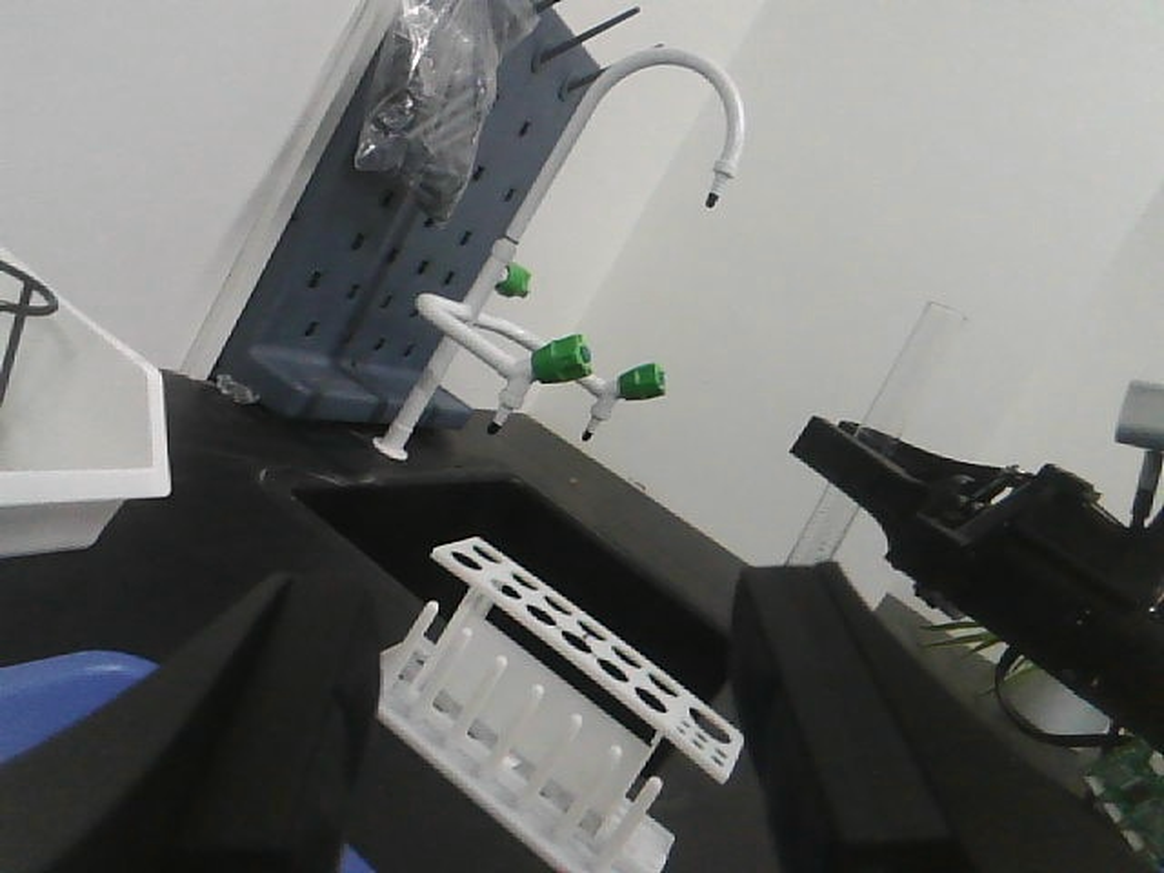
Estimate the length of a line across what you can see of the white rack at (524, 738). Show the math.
Real size: about 13.1 cm
Edge pixels: (478, 801), (607, 629)
Apparent size = sqrt((607 - 478)^2 + (801 - 629)^2) = 215 px
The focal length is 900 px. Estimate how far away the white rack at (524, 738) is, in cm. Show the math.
Depth = focal length * real size / apparent size = 900 * 13.1 / 215 = 54.8 cm
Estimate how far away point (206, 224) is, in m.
0.838
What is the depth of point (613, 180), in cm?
149.3
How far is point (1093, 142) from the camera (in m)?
1.378
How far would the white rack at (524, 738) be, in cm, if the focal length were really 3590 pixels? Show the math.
Depth = focal length * real size / apparent size = 3590 * 13.1 / 215 = 218.7 cm
